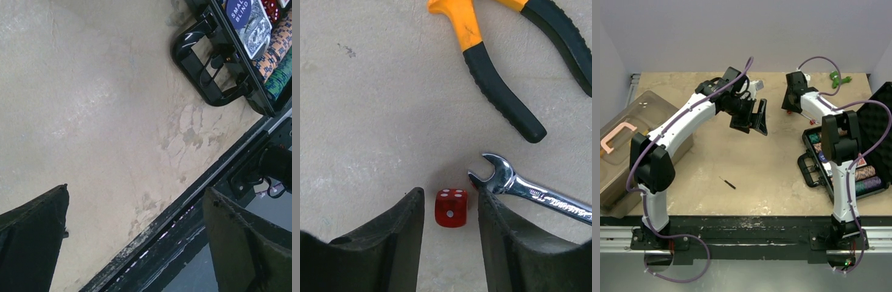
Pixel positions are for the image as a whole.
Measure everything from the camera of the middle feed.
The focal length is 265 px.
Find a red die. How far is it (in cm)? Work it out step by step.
Pixel: (451, 208)
Edges: (451, 189), (451, 227)
Size in pixels = 227 − 189 = 38 px
Actual size ≈ 2.2 cm
Distance from the camera = focal length × actual size / size in pixels = 265 × 2.2 / 38 = 15.3 cm
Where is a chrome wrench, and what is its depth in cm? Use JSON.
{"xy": [556, 202], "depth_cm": 15.2}
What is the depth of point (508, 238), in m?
0.077
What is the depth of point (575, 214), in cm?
15.2
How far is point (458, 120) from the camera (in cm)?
15.1
